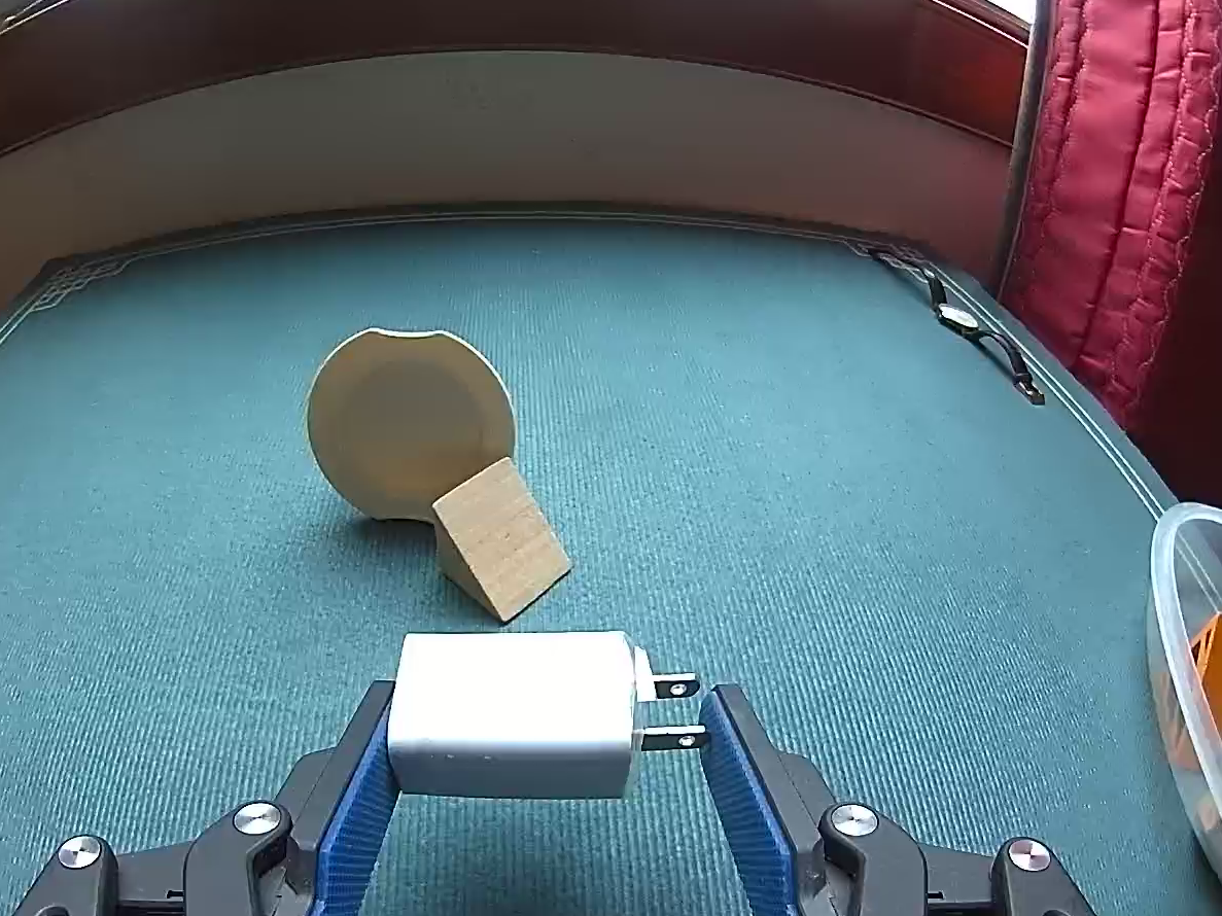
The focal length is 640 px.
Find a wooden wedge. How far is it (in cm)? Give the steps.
Position in the image: (505, 538)
Endpoints: (458, 485), (530, 606)
Apparent size = sqrt((530 - 458)**2 + (606 - 485)**2) = 141 px
Real size ~ 4.1 cm
Depth = focal length * real size / apparent size = 640 * 4.1 / 141 = 18.6 cm
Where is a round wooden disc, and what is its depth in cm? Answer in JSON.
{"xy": [403, 425], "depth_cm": 19.0}
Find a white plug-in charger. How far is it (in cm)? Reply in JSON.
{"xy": [516, 729], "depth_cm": 10.2}
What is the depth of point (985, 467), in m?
0.244
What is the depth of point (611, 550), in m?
0.201
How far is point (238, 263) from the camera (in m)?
0.356
